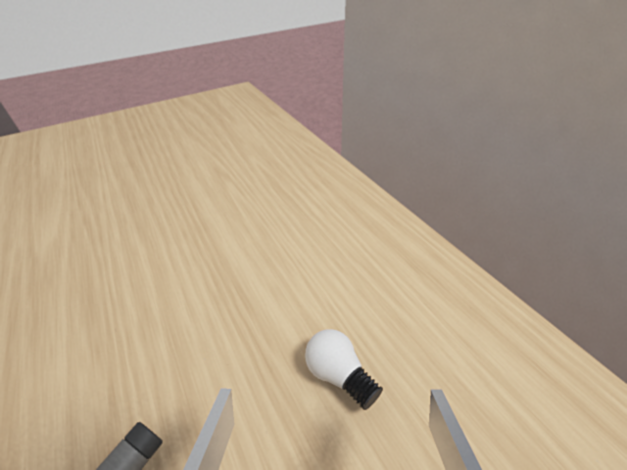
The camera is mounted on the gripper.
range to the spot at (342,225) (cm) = 32.3
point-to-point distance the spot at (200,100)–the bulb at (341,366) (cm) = 49.9
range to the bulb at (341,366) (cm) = 19.8
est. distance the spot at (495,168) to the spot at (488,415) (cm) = 36.9
